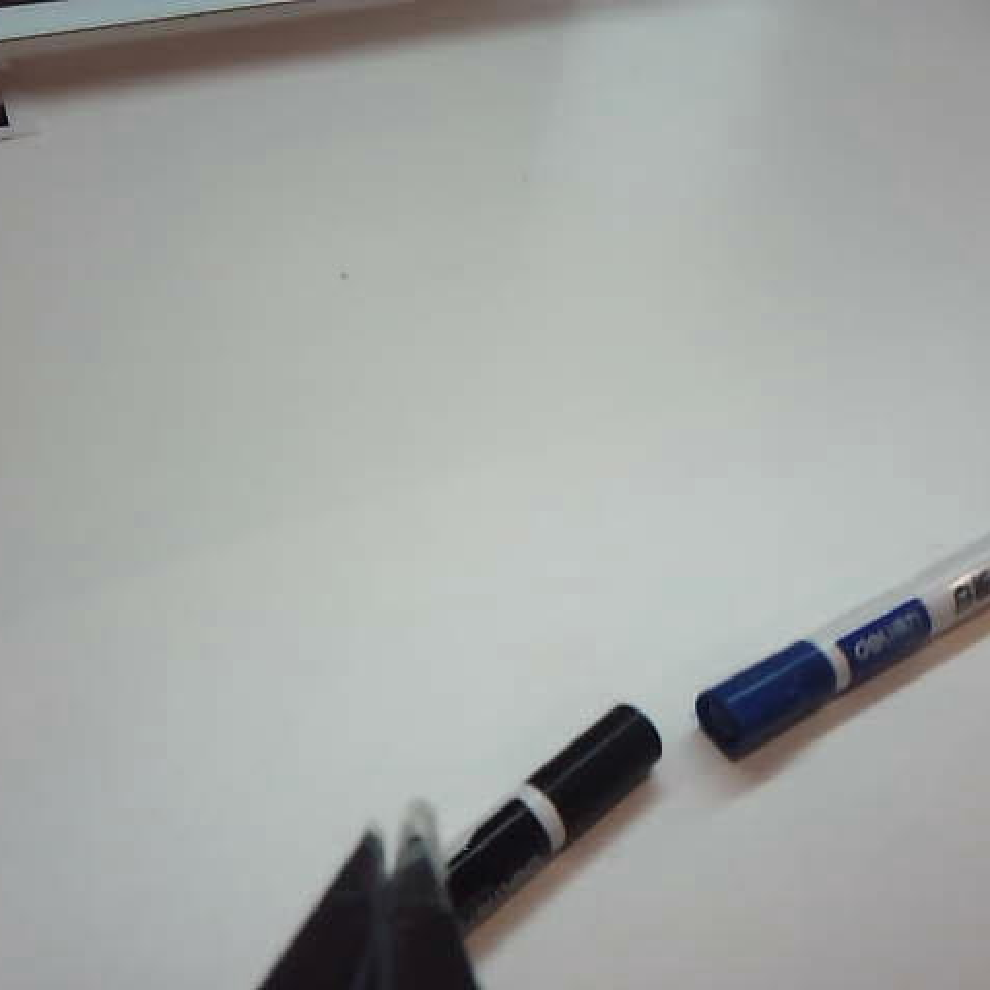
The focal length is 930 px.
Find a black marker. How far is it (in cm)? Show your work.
Location: (603, 764)
Endpoints: (521, 784), (570, 840)
Size in pixels = √((570 − 521)² + (840 − 784)²) = 74 px
Physical size ≈ 1.5 cm
Depth = focal length × physical size / size in pixels = 930 × 1.5 / 74 = 18.9 cm
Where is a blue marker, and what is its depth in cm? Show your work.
Location: (782, 689)
Endpoints: (895, 590), (924, 642)
Size in pixels = √((924 − 895)² + (642 − 590)²) = 60 px
Physical size ≈ 1.4 cm
Depth = focal length × physical size / size in pixels = 930 × 1.4 / 60 = 21.7 cm
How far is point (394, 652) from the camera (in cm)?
24.0
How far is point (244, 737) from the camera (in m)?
0.222
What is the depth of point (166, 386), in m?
0.323
